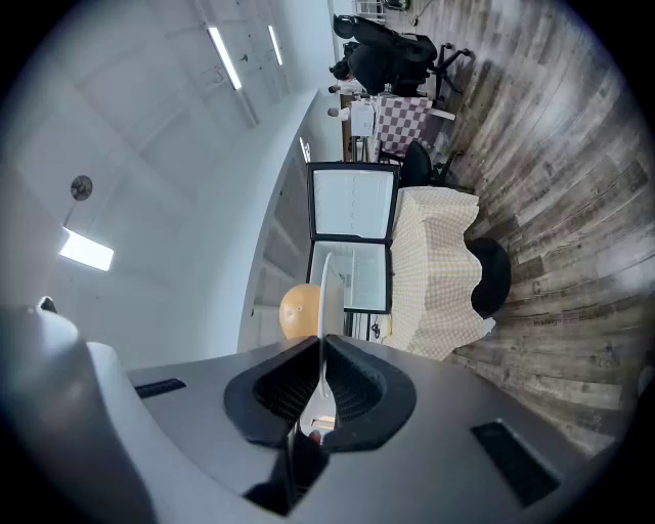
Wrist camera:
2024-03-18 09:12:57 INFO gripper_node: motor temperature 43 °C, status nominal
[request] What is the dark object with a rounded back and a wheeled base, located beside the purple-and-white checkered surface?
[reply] An office chair.
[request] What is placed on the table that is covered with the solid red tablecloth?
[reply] No tablecloth is solid red; they are checkered.
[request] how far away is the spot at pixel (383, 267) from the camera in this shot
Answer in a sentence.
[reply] Looking through the camera, the spot at pixel (383, 267) is about 0.86 m away.
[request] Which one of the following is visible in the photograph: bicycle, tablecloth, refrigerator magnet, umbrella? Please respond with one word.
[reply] Tablecloth
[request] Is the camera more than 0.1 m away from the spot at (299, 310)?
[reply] Yep.
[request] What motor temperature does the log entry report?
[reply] 43 °C
